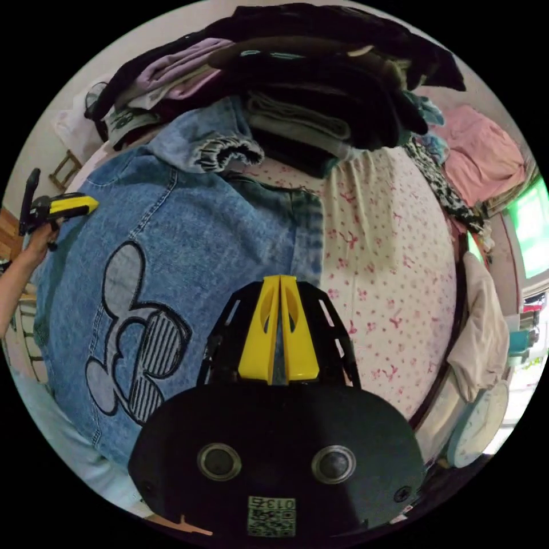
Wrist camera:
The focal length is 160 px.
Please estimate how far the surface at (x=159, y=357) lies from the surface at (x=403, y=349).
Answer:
The straight-line distance between the surface at (x=159, y=357) and the surface at (x=403, y=349) is 371 mm.
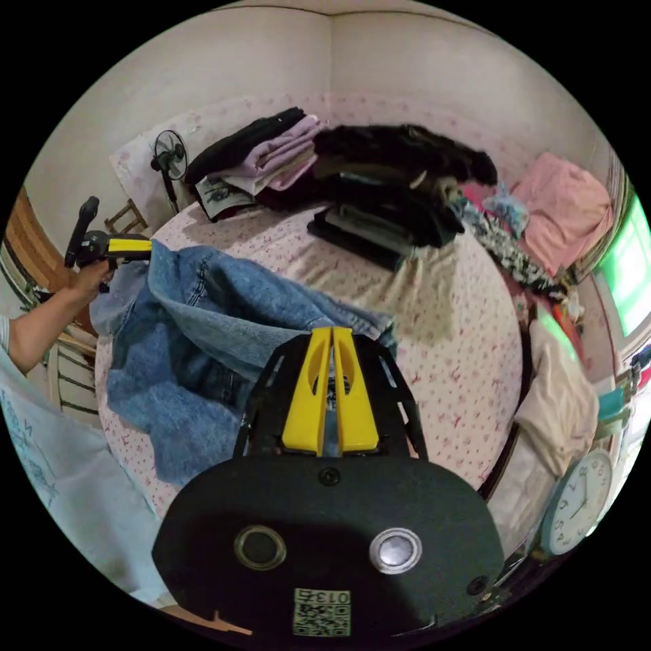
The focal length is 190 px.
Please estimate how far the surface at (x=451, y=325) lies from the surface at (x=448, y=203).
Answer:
The straight-line distance between the surface at (x=451, y=325) and the surface at (x=448, y=203) is 263 mm.
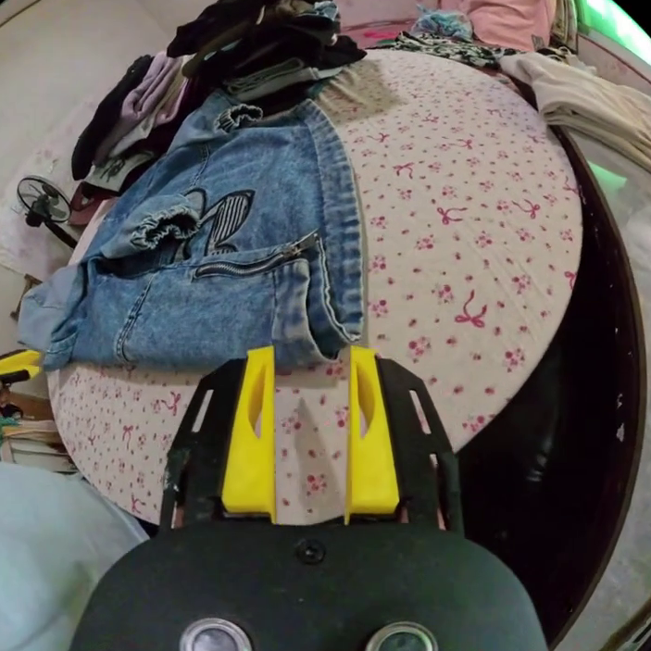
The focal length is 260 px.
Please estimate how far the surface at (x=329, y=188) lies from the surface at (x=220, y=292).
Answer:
The straight-line distance between the surface at (x=329, y=188) and the surface at (x=220, y=292) is 180 mm.
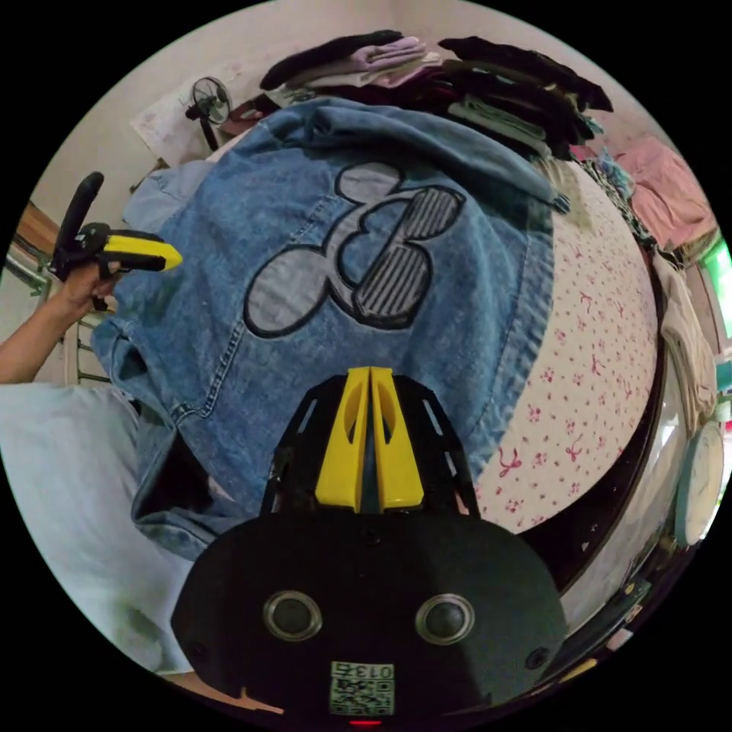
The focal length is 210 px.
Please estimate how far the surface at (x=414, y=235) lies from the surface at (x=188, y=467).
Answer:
The straight-line distance between the surface at (x=414, y=235) and the surface at (x=188, y=467) is 394 mm.
